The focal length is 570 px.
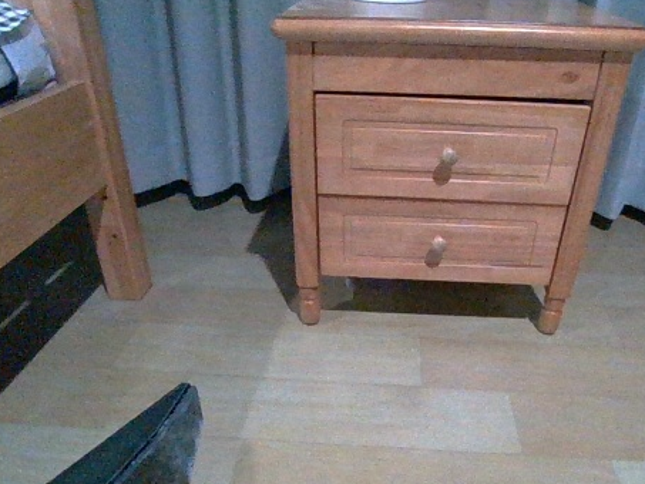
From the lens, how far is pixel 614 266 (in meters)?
1.130

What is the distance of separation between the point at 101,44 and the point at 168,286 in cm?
42.9

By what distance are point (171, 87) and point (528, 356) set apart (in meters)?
0.896

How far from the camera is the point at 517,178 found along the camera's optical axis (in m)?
0.805

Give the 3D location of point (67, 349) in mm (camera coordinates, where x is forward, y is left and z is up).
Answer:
(919, 400, -171)

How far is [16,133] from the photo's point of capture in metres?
0.707

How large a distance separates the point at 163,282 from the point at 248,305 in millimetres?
185

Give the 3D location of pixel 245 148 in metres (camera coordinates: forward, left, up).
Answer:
(1.232, 0.159, 0.193)

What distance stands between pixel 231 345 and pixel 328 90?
42.8 cm

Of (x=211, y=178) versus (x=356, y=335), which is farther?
(x=211, y=178)

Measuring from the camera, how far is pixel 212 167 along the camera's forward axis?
128.9cm

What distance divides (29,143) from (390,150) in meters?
0.458

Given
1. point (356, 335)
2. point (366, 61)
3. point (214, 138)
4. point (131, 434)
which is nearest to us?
point (131, 434)

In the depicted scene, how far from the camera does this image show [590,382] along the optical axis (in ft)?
2.699

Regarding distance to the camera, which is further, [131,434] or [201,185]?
[201,185]

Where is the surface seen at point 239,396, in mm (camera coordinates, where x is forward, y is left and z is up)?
(820, 119, -224)

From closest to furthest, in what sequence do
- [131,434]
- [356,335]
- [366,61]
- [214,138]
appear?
[131,434]
[366,61]
[356,335]
[214,138]

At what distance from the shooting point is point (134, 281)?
3.302 ft

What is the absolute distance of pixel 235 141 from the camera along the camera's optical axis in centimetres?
127.2

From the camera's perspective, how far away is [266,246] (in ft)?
4.027

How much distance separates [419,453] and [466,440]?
0.069 meters

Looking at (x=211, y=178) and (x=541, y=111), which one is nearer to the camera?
(x=541, y=111)

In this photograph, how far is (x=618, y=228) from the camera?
1.283 meters
